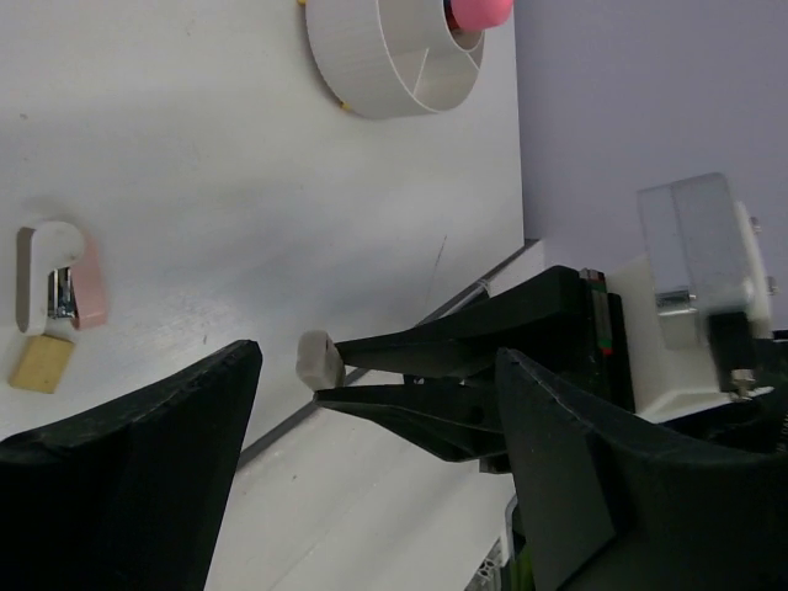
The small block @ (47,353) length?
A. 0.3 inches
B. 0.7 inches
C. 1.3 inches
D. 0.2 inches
C
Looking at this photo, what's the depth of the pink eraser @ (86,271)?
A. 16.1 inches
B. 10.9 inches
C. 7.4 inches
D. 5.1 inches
B
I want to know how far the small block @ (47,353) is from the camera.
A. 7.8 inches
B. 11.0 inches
B
